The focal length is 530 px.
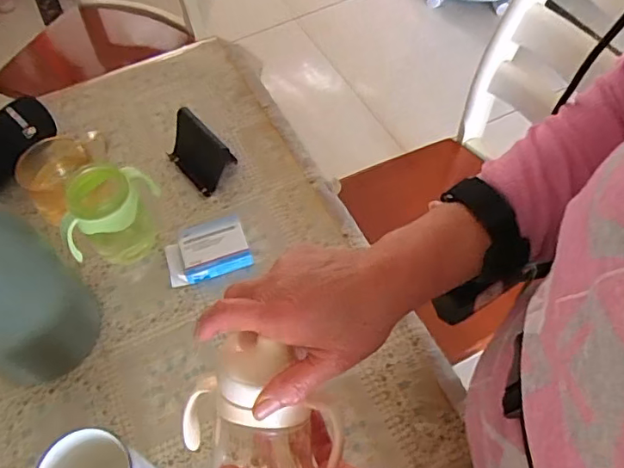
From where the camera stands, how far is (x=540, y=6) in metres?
0.892

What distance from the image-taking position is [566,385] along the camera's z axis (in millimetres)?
255

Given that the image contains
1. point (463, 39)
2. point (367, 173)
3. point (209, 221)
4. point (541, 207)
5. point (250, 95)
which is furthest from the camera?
point (463, 39)

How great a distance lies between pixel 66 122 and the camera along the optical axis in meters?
0.749

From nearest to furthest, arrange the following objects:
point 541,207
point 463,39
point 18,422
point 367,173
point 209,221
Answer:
point 541,207 → point 18,422 → point 209,221 → point 367,173 → point 463,39

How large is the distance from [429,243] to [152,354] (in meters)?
0.353

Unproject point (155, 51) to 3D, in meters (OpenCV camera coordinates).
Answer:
(-0.465, -0.542, 1.547)

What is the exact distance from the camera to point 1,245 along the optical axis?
0.459m

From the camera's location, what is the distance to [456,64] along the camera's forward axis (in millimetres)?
1899

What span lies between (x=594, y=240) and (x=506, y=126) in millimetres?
924

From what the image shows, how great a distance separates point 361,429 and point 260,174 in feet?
1.130

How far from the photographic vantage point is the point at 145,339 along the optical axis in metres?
0.582

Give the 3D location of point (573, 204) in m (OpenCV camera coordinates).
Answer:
(0.143, -0.016, 0.300)

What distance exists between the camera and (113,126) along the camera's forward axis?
74.2cm

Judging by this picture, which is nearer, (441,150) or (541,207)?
(541,207)

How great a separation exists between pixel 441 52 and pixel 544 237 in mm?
1714

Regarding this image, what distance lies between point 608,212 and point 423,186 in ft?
2.708

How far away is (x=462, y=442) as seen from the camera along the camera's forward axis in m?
0.528

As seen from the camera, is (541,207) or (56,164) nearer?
(541,207)

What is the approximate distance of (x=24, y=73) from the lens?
4.365 ft

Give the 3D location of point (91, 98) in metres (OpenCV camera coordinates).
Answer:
(-0.335, -0.206, 0.788)

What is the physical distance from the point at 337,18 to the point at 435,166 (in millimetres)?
1138

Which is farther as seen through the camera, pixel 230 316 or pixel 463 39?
pixel 463 39
